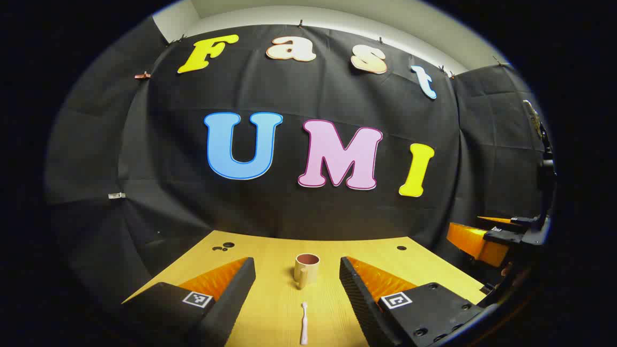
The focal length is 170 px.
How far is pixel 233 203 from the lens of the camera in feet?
2.308

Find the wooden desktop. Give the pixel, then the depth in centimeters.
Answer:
(278, 255), 61.8 centimeters

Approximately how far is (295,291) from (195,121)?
2.721 ft

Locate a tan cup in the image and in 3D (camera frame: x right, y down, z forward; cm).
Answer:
[306,269], at (-0.1, 30.6, 41.3)

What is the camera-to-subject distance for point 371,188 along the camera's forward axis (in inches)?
29.08

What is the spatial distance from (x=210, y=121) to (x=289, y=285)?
2.517ft

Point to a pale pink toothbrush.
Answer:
(304, 323)

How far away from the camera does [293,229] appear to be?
0.765m

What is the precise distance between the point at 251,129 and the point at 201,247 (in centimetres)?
60.0

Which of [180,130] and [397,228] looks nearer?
[180,130]

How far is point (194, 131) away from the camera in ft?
2.002

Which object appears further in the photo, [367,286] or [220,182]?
[220,182]

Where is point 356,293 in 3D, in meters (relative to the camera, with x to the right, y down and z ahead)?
(0.036, 0.094, 0.089)

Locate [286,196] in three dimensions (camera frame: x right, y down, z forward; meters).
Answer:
(-0.094, 0.113, 0.723)

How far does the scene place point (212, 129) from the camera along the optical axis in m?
0.621

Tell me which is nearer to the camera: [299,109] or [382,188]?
[299,109]

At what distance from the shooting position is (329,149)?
2.271 ft

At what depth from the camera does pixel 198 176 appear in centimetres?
65.0

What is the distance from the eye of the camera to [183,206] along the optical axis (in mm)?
649

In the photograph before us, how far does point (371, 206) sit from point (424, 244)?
57.5 cm
